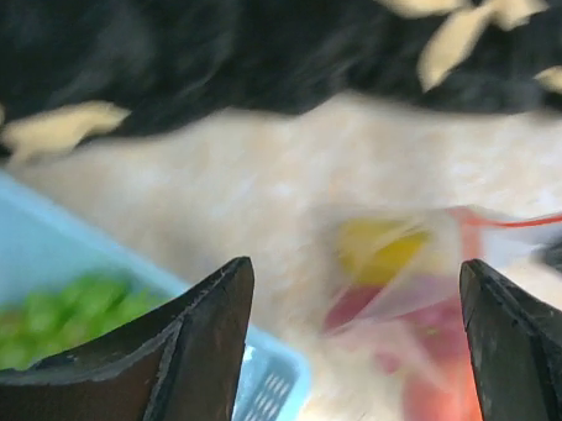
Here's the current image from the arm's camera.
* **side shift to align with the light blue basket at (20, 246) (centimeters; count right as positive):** -24
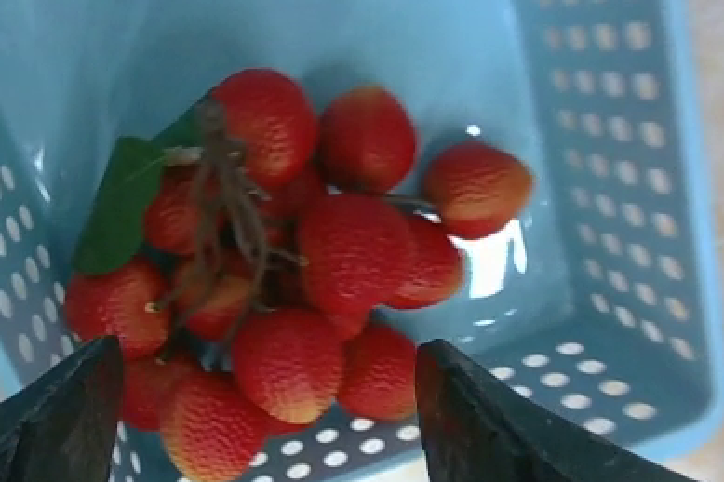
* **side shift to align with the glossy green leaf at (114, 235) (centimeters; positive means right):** -5
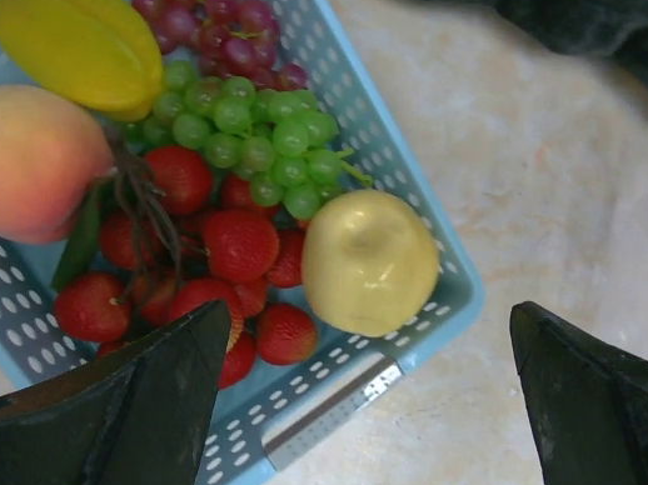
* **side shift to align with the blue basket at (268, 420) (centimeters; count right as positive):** -6
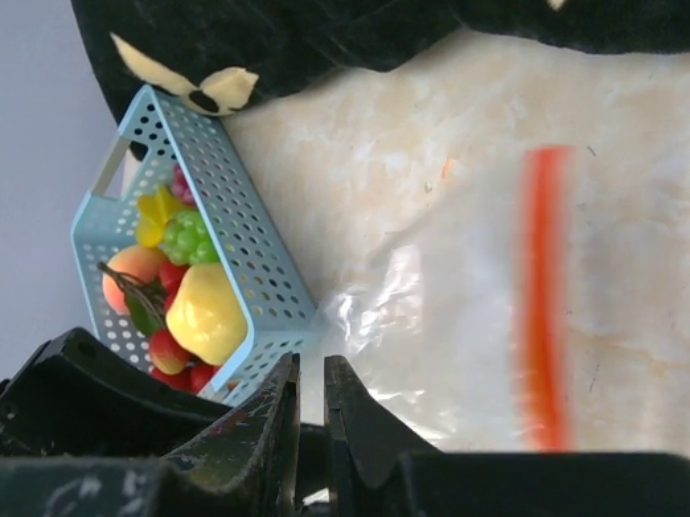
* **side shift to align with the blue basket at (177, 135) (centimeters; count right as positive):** -12
